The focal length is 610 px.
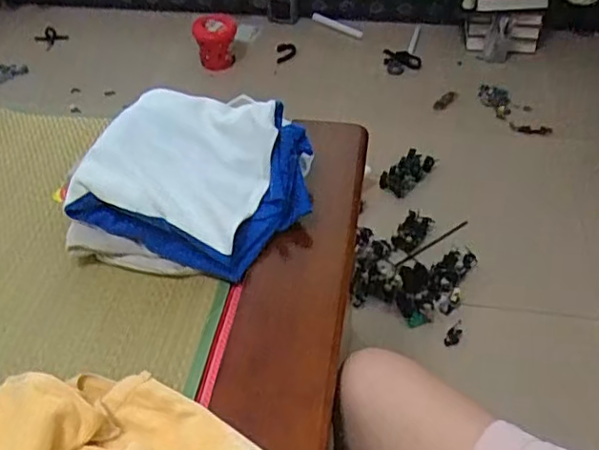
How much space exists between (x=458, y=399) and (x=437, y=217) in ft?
2.97

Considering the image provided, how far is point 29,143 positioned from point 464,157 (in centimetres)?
106.6

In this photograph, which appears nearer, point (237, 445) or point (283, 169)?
point (237, 445)

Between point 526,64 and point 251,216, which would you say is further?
point 526,64

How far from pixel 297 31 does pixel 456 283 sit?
1.00 meters

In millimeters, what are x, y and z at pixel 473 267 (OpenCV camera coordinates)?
(365, 89, 1287)

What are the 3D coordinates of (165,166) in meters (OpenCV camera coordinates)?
(-0.159, -0.069, 0.727)

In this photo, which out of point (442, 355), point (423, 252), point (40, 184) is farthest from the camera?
point (423, 252)

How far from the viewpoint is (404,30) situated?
6.956 feet

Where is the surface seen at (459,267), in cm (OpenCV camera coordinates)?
(33.1, 8.8, 127.3)

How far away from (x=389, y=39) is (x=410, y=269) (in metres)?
1.17

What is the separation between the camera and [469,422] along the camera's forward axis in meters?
0.54

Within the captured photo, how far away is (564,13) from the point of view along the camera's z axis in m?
1.79

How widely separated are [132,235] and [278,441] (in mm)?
324

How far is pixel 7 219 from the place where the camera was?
2.675ft

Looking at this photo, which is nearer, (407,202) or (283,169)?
(283,169)

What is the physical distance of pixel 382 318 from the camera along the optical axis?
4.003 feet

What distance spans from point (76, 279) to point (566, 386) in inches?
35.48

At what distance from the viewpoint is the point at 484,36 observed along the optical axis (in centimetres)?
181.6

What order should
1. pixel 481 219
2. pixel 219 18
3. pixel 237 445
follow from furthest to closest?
1. pixel 219 18
2. pixel 481 219
3. pixel 237 445

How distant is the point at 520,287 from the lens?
4.198 ft

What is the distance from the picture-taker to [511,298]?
1252 mm

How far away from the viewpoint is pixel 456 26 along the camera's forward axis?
1.80m
